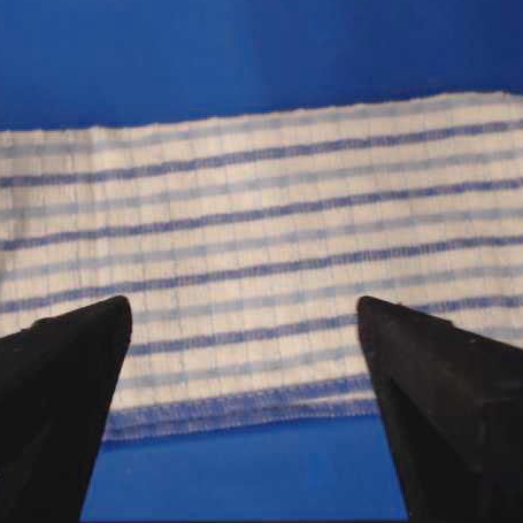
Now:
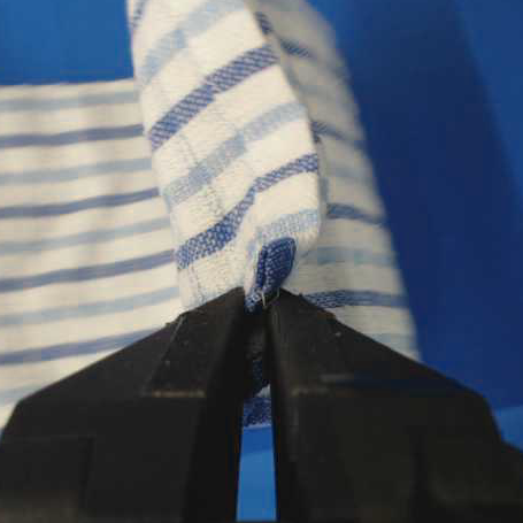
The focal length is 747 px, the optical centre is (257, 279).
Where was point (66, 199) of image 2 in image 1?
[70, 220]
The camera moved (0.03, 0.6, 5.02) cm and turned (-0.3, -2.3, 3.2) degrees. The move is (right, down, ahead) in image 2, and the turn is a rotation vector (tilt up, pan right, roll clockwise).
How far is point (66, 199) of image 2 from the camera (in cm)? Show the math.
In image 1: (70, 220)
Lens distortion: small
With the camera's turn undone = (70, 220) rotated by (0.3, 2.3, -3.2) degrees = (98, 226)
Disparity in x = 98 - 66 = 32 px
Pixels from centre = 98 - 257 = -159 px
Depth = (focal length * move right - pixels from centre * move ahead) / disparity = (747 * 0.03 - (-159) * 5.02) / 32 = (22.41 - (-798.18)) / 32 = 820.59 / 32 = 25.6 cm
